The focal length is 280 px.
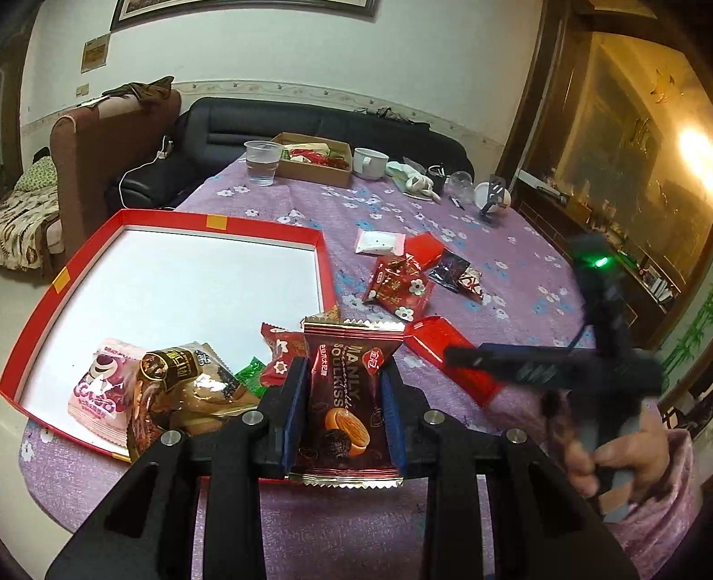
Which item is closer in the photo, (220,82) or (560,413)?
(560,413)

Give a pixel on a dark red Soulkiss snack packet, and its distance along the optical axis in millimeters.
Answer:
[349,398], 102 millimeters

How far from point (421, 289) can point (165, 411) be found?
25.3 cm

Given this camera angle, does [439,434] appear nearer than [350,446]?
Yes

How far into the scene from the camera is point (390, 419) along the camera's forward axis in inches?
3.36

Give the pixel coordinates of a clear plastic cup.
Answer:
(262, 162)

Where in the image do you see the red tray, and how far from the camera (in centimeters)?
(318,249), 31.0 centimeters

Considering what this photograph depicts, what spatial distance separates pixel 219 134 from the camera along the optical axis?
124.7 cm

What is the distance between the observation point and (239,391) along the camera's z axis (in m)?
0.131

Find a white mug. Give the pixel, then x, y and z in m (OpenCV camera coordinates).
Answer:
[370, 162], at (0.034, -0.290, 0.589)

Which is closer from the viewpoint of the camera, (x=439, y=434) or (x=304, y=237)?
(x=439, y=434)

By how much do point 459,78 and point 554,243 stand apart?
1.261 m

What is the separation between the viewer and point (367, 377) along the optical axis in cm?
10.8

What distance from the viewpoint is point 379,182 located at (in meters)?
0.623

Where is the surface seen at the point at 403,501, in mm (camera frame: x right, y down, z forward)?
(31, 132, 136)

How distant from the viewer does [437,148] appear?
60.47 inches

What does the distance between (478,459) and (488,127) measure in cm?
220.7

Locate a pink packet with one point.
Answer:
[101,387]

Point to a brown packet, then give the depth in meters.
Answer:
(185, 389), 0.119 meters

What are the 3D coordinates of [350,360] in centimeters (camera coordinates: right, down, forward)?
(-0.2, 2.9, 11.2)

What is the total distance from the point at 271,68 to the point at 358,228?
1.607m

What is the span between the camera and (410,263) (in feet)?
1.014

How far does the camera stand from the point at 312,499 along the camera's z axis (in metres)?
0.127
